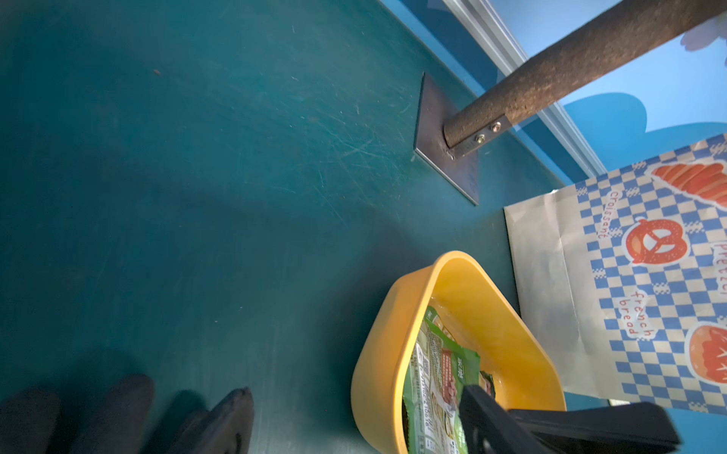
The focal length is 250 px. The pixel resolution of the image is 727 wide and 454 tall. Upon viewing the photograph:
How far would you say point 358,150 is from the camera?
0.250 m

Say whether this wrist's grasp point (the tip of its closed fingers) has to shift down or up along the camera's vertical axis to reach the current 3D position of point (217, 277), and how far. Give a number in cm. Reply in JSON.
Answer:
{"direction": "up", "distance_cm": 3.1}

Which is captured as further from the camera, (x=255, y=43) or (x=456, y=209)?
(x=456, y=209)

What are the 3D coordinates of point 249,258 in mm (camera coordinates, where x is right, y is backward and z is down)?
(-74, -170, 10)

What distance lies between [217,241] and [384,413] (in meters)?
0.141

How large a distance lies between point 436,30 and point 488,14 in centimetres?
6.8

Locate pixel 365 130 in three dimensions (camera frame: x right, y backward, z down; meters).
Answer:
(0.006, -0.262, -0.108)

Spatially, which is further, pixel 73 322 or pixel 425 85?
pixel 425 85

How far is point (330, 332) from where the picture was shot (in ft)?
0.636

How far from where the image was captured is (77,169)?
0.130 m

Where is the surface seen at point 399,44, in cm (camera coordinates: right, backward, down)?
(5.3, -33.3, -24.4)

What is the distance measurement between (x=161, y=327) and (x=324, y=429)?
121 mm

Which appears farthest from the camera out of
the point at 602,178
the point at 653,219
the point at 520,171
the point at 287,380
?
the point at 520,171

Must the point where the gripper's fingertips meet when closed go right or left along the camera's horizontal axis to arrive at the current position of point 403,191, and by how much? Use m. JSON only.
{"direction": "right", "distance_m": 0.049}

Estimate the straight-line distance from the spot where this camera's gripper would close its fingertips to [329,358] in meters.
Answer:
0.101

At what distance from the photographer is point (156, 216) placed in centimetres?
14.6

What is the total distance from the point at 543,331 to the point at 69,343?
466 mm

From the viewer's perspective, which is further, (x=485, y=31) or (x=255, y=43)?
(x=485, y=31)

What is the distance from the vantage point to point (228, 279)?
16.1 centimetres

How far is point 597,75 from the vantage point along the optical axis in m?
0.244

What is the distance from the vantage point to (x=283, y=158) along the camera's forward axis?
20.0 cm

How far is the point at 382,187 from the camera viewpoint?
260 mm

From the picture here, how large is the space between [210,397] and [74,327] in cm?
7.1

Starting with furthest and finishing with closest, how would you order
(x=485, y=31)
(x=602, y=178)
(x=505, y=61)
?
1. (x=505, y=61)
2. (x=485, y=31)
3. (x=602, y=178)

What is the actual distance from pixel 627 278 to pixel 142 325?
1.509ft

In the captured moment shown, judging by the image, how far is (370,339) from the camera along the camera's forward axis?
0.631ft

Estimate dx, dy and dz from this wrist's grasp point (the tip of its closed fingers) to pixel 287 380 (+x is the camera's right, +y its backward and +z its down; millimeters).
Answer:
(-48, -73, 35)
